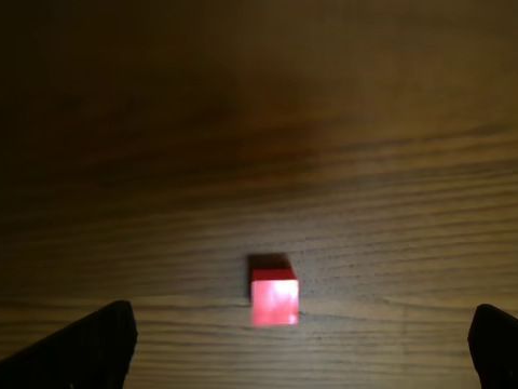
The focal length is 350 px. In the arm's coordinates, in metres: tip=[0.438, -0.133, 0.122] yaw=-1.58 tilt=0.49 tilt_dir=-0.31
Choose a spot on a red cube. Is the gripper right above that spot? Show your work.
Red cube: pixel (275, 282)
Where the gripper would land: (269, 250)
Gap right in the image ≈ 0.002 m
Gap up in the image ≈ -0.015 m
Image right, in the arm's axes = (cos(yaw), sin(yaw)) = (cos(-1.58), sin(-1.58)) = (-0.009, -1.000)
Image up, in the arm's axes = (-sin(yaw), cos(yaw)) = (1.000, -0.009)
Move = gap right · image right + gap up · image up = 0.002 · (-0.009, -1.000) + (-0.015) · (1.000, -0.009) = (-0.015, -0.002) m
New position = tip + move = (0.438, -0.133) + (-0.015, -0.002) = (0.423, -0.135) m
Length of the move = √((-0.015)² + (-0.002)²) = 0.015 m
Lined up (within 0.02 m)? 0.015 < 0.02, so yes
